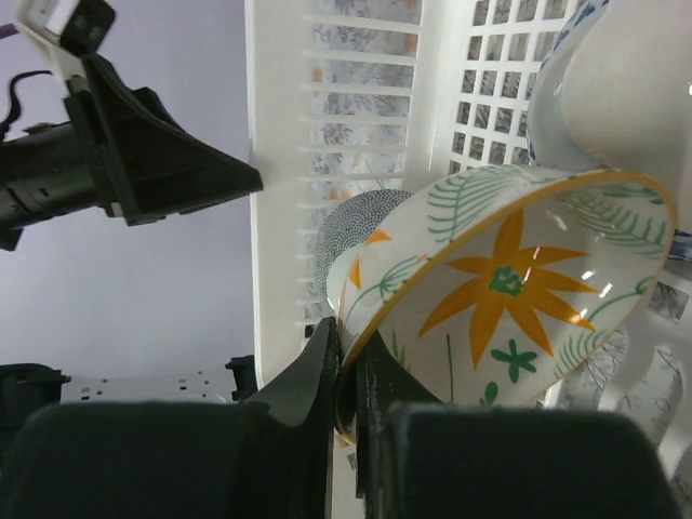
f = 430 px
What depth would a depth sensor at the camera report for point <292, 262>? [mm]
333 millimeters.
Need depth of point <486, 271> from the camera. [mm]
176 millimeters.
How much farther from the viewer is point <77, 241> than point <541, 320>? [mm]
525 millimeters.
